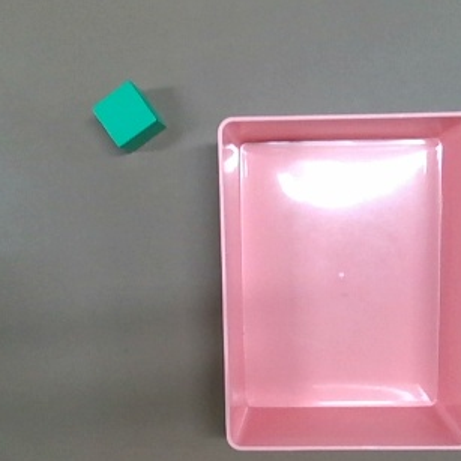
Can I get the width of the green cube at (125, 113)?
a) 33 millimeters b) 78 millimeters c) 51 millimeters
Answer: c
